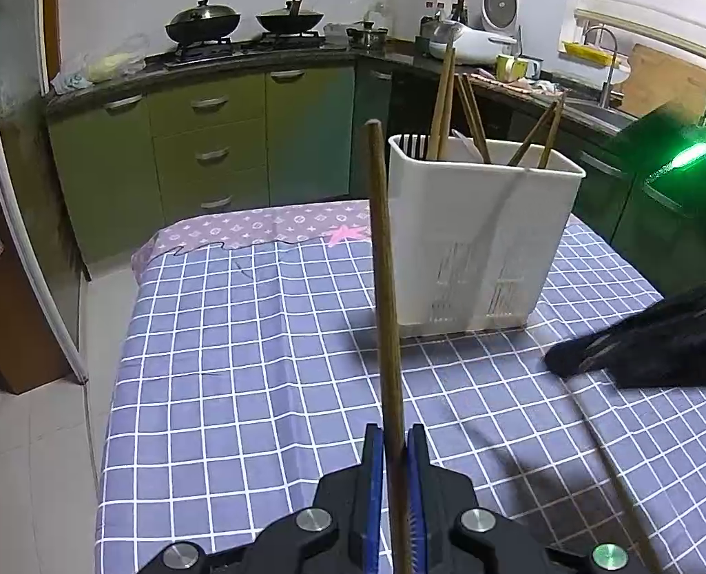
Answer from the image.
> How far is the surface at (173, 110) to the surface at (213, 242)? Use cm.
125.5
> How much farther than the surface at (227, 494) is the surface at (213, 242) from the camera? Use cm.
24.0
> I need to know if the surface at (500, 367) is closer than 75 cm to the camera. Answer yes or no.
yes
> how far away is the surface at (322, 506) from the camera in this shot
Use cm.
8.3
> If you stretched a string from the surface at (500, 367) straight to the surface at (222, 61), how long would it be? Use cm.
157.2
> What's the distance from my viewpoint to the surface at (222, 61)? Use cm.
142.1
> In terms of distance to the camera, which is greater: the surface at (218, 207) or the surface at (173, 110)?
surface at (218, 207)
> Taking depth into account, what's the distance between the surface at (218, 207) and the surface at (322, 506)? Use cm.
183.8
